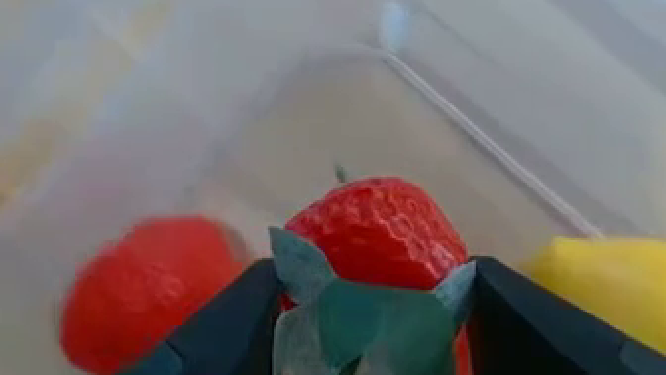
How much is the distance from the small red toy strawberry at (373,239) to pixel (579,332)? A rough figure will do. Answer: ~32 mm
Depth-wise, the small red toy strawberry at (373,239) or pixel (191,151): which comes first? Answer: the small red toy strawberry at (373,239)
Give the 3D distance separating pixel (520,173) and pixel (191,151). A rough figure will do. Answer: ~86 mm
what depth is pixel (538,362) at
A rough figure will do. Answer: ~78 mm
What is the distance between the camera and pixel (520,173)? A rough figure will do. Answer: ~169 mm
